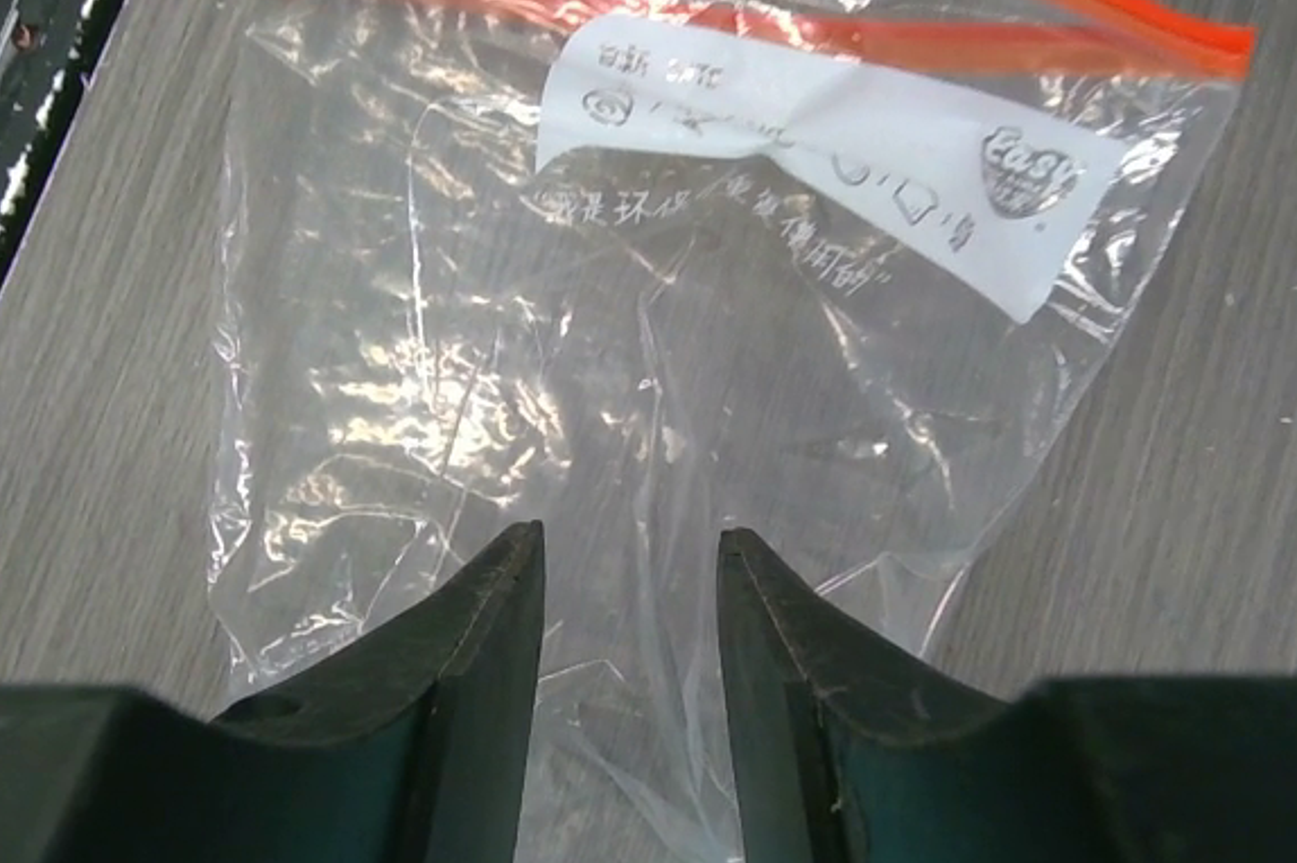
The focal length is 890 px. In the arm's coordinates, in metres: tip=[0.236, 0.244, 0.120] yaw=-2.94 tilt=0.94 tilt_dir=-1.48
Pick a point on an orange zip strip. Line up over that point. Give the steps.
Orange zip strip: at (1198, 44)
Where the gripper would land: (577, 523)
Offset right in the image ≈ 0.136 m
Offset up in the image ≈ 0.112 m
Image right, in the arm's axes = (cos(yaw), sin(yaw)) = (cos(-2.94), sin(-2.94)) = (-0.980, -0.200)
Image up, in the arm's axes = (-sin(yaw), cos(yaw)) = (0.200, -0.980)
Move = offset right × image right + offset up × image up = 0.136 × (-0.980, -0.200) + 0.112 × (0.200, -0.980) = (-0.111, -0.137) m
Goal = tip + move = (0.236, 0.244) + (-0.111, -0.137) = (0.125, 0.107) m
Length of the move = √((-0.111)² + (-0.137)²) = 0.176 m
Lined up before the move (within 0.02 m)? 0.176 ≥ 0.02, so no
